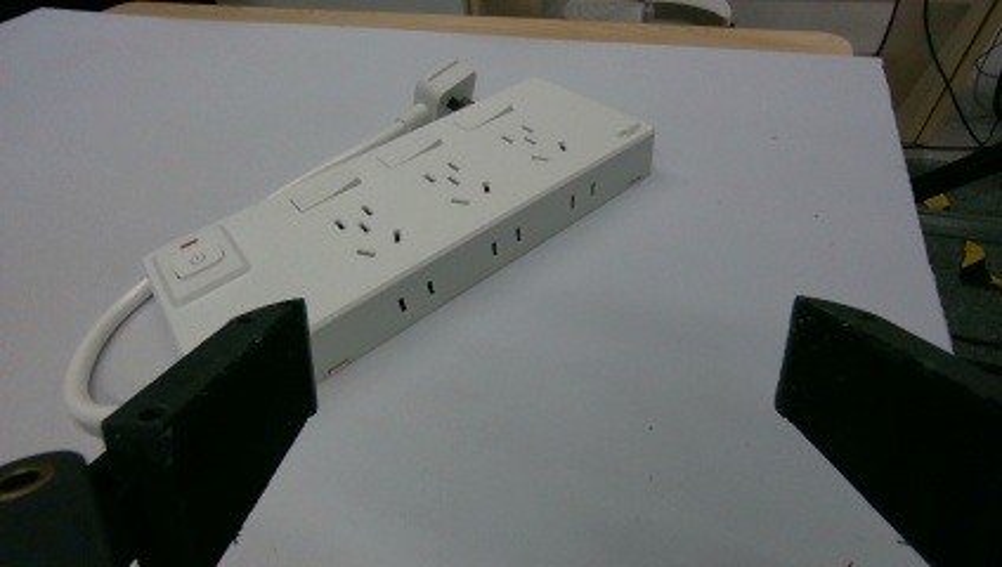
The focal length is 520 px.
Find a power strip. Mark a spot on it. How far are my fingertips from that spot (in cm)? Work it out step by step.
Where the fingertips would meet: pixel (540, 313), depth ≈ 11.2 cm
Power strip: pixel (376, 239), depth ≈ 19.7 cm
Forward = object depth − fingertip depth = 19.7 − 11.2 = 8.5 cm
Right of the fingertips ≈ -5.6 cm
Down from the fingertips ≈ -2.3 cm
Straight-line distance = √(forward² + right² + down²) = √(8.5² + (-5.6)² + (-2.3)²) = 10.4 cm
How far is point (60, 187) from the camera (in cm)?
29.6
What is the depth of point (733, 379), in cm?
17.0
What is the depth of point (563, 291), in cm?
20.4
